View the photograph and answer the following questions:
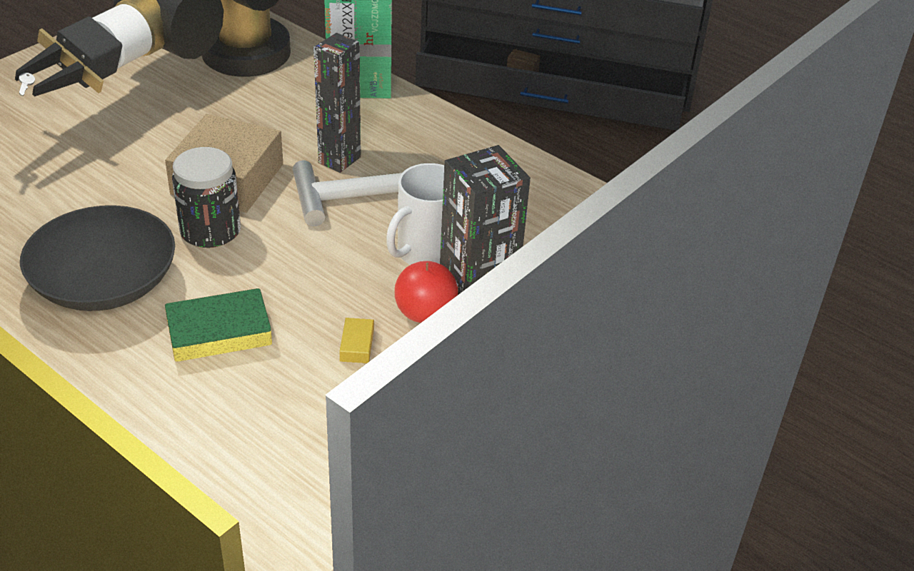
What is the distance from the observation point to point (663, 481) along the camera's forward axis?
4.270 feet

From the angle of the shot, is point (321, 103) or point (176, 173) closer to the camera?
point (176, 173)

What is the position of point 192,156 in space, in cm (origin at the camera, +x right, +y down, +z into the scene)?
(-32.3, -15.8, 144.0)

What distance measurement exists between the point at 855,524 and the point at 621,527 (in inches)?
47.70

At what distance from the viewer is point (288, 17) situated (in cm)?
365.7

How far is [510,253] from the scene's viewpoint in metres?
1.379

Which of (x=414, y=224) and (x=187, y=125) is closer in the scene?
(x=414, y=224)

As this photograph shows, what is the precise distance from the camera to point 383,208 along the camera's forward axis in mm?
1555

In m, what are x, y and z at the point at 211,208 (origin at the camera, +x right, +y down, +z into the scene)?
(-0.299, -0.093, 1.433)

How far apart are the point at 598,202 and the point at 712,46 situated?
116.58 inches

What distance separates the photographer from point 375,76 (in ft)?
5.665

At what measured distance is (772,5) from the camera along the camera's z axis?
385.8 cm

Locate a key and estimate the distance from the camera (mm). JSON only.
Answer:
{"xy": [26, 81], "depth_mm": 1491}

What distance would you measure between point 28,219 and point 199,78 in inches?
15.17

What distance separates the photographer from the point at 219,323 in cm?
133.8

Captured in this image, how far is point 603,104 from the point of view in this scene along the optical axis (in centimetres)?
325.9

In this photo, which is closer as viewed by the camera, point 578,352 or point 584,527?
point 578,352

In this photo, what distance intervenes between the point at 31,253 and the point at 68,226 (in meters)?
0.064
